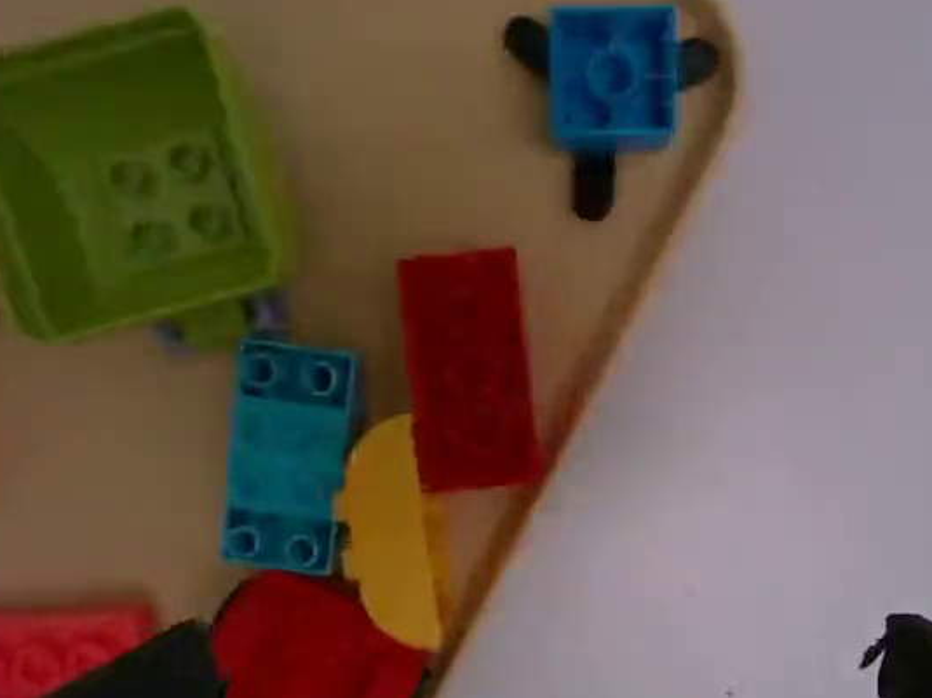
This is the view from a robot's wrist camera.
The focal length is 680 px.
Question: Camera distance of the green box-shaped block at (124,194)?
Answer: Around 17.4 cm

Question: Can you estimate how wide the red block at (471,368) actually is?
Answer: Around 3.3 cm

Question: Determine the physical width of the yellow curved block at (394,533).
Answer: Around 2.2 cm

